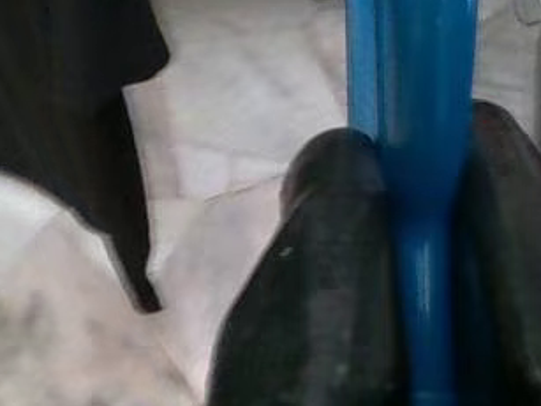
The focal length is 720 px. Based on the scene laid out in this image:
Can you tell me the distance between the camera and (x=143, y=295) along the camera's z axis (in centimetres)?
80.4

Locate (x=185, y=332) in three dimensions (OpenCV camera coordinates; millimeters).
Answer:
(-103, 158, 878)

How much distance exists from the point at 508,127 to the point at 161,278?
0.867 metres

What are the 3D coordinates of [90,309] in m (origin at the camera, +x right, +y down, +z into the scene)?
(-0.222, 0.132, 0.895)

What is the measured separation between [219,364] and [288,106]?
107.0 cm

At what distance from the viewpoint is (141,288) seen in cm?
79.3

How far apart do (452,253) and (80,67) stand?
452 mm

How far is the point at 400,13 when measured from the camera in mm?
69

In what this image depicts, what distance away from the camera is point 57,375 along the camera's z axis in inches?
33.22

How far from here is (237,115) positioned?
3.628ft

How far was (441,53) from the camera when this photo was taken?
6.8 centimetres

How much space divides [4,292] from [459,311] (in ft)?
2.999

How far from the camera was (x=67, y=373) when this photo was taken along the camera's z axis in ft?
2.769

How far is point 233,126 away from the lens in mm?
1092

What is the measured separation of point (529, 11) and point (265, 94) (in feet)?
1.524

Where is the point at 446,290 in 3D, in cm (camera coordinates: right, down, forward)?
(1.8, 0.9, 7.3)

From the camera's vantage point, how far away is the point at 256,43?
3.987ft
